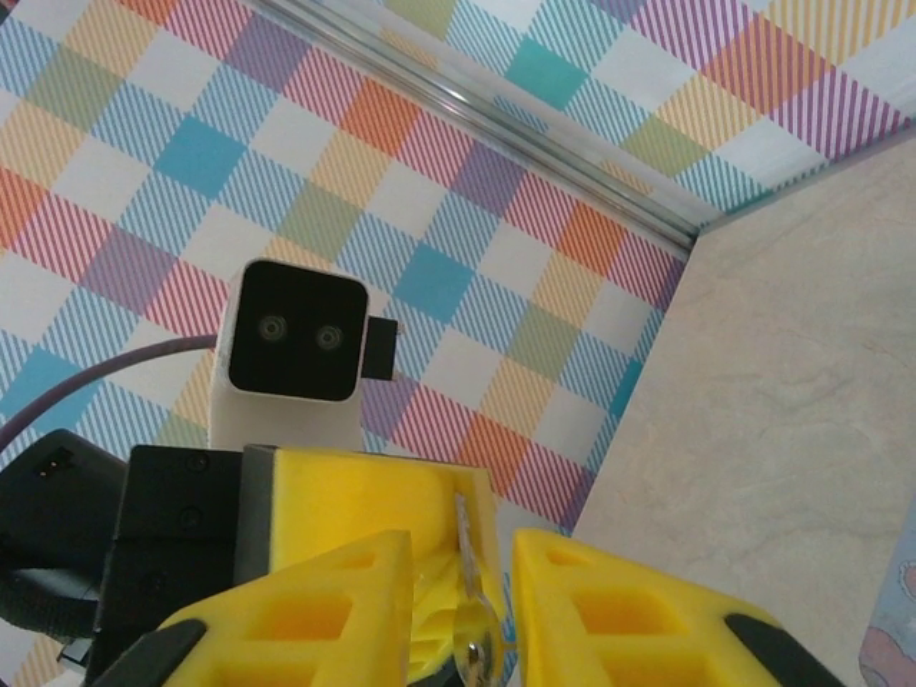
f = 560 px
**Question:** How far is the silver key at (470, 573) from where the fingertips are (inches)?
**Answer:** 0.2 inches

